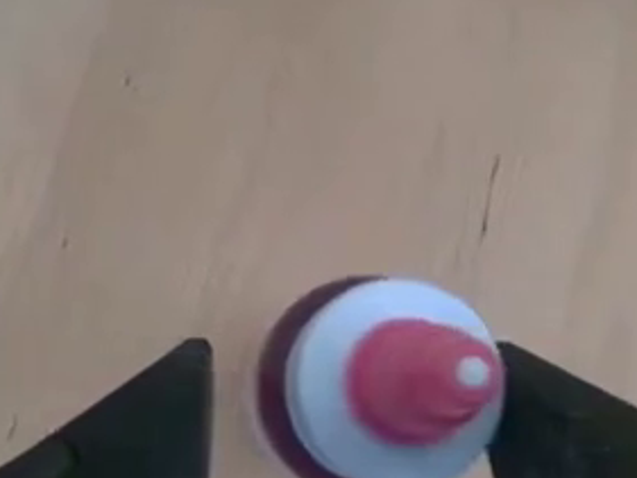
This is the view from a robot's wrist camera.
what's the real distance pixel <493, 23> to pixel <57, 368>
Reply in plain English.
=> The distance of pixel <493, 23> from pixel <57, 368> is about 0.153 m.
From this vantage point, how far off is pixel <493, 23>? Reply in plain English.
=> Pixel <493, 23> lies at roughly 0.217 m from the camera.
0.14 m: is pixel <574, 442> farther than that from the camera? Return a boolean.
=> False
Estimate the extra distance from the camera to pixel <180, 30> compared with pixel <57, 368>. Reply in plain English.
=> The difference in camera distance, pixel <180, 30> minus pixel <57, 368>, is 0.027 m.
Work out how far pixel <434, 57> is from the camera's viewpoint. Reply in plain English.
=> The z-distance from the camera to pixel <434, 57> is 0.212 m.
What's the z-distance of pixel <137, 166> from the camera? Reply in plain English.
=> Along the camera's viewing axis, pixel <137, 166> is 0.192 m out.
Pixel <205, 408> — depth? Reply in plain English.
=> From the lens, pixel <205, 408> is about 0.101 m away.
